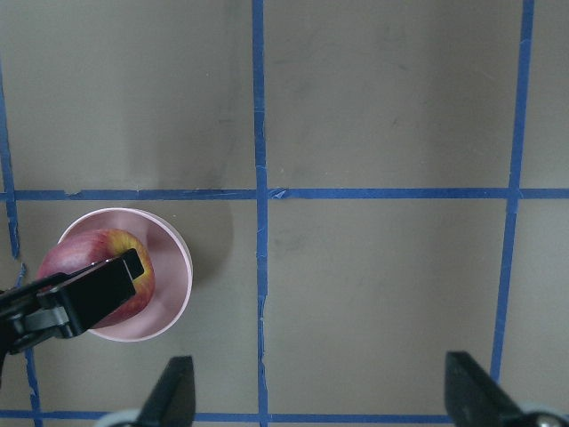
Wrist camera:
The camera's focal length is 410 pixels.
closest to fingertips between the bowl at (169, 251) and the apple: apple
